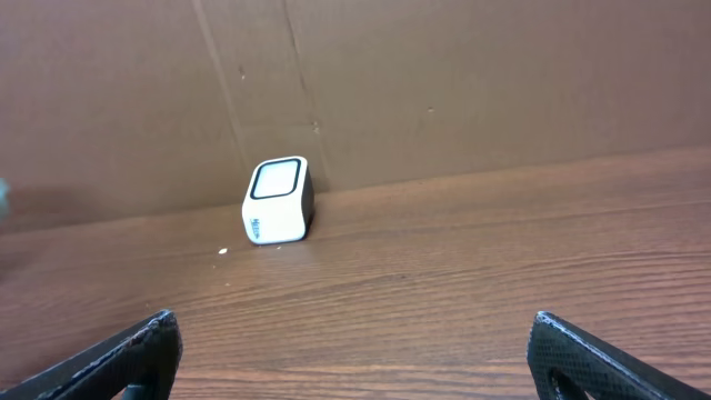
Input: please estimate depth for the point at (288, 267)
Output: 0.469 metres
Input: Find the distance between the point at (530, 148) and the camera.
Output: 0.592 metres
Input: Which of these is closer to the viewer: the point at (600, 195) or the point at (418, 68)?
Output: the point at (600, 195)
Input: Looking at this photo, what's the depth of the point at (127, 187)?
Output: 0.730 metres
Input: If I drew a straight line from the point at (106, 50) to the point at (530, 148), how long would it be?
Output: 0.739 metres
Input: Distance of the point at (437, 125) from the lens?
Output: 0.596 metres
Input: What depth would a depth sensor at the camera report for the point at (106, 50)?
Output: 0.615 metres
